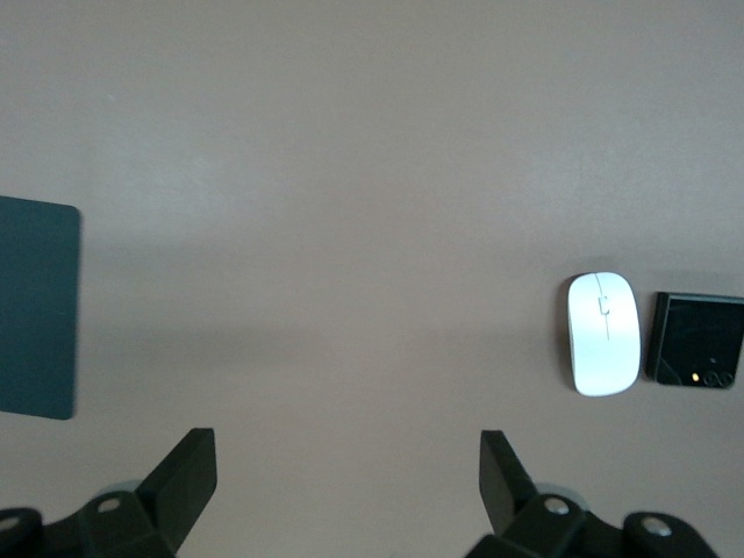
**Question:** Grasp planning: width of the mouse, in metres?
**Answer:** 0.057

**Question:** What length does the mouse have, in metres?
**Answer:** 0.107

